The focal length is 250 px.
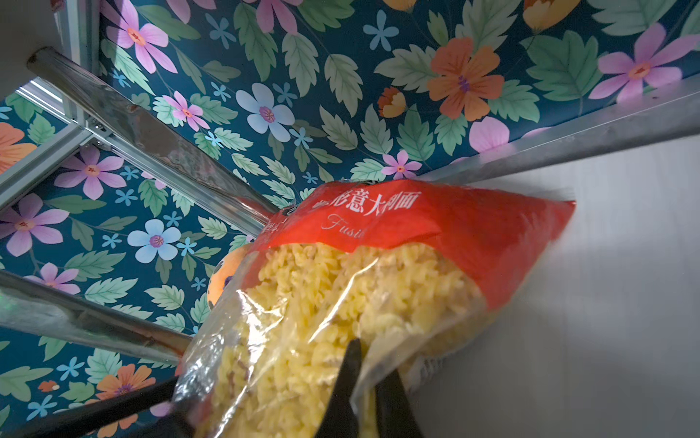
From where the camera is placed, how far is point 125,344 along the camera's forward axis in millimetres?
216

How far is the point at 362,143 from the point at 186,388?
30.1 centimetres

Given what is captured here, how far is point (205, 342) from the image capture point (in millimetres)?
138

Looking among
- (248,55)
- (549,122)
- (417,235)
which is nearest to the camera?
(417,235)

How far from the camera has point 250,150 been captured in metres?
0.433

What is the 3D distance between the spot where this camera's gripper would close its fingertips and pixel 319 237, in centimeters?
5.4

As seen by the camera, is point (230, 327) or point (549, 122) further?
point (549, 122)

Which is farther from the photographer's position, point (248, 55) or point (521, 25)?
point (248, 55)

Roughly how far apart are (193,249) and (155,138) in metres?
0.416

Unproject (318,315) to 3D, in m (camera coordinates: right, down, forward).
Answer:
(-0.021, 0.043, 0.107)

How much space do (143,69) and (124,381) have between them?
20.60 inches

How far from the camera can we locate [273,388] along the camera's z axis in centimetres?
10.5

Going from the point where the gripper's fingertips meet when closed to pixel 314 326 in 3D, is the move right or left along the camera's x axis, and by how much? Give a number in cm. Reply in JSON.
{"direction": "left", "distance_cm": 2.1}

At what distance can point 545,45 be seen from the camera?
0.697ft

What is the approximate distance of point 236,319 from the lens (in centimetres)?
13.1

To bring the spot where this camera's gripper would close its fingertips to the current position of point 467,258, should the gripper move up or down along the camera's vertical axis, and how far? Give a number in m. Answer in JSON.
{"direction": "up", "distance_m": 0.034}

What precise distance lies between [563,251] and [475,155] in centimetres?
21.6

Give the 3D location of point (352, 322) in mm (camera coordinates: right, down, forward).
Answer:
(-6, 41, 96)

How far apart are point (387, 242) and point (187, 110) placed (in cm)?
45.2

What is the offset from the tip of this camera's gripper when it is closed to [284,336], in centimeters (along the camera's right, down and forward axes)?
(-3.6, 0.3, 1.8)

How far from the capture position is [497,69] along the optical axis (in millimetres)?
237

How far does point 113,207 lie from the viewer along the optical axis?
49.4cm

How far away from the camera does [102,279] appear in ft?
1.530

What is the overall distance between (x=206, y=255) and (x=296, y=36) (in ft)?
1.756

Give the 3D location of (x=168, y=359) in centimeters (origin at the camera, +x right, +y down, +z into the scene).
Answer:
(-19.1, 13.4, 23.5)

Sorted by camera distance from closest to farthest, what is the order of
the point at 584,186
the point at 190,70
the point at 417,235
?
the point at 417,235 < the point at 584,186 < the point at 190,70
